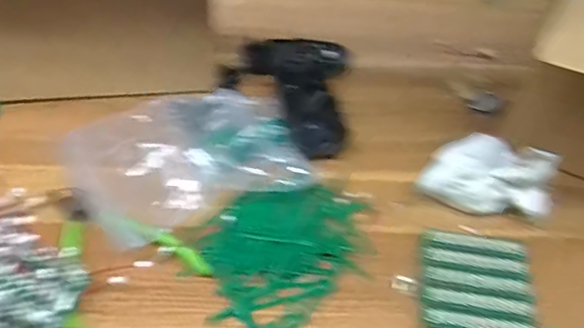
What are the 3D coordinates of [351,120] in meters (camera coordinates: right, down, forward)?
(0.058, -0.043, 0.551)

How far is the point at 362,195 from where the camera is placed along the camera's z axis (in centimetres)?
49.5

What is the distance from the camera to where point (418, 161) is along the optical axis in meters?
0.528

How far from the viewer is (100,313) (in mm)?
402

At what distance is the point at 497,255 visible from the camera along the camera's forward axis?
0.445 metres

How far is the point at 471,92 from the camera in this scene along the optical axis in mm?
595

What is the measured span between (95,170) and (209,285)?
0.151 m

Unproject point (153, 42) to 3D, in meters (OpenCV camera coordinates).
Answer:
(-0.135, -0.118, 0.550)

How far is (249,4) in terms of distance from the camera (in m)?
0.669

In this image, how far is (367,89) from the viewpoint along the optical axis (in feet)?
1.909

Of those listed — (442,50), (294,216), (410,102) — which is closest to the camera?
(294,216)

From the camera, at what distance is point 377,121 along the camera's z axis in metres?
0.555

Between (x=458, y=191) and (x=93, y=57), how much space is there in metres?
0.364

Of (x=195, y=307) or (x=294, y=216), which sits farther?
(x=294, y=216)

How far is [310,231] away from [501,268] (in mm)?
151

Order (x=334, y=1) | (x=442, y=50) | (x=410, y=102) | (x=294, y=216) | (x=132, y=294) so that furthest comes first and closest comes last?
1. (x=334, y=1)
2. (x=442, y=50)
3. (x=410, y=102)
4. (x=294, y=216)
5. (x=132, y=294)

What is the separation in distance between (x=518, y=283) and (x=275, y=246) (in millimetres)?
187

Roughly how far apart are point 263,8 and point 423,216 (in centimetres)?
33.0

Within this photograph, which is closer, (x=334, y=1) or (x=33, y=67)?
(x=33, y=67)

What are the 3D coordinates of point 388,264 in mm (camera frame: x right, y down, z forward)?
(77, 80, 449)

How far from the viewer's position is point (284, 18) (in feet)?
2.172

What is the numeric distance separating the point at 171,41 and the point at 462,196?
31.0 centimetres

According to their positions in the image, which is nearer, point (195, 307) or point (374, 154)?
point (195, 307)
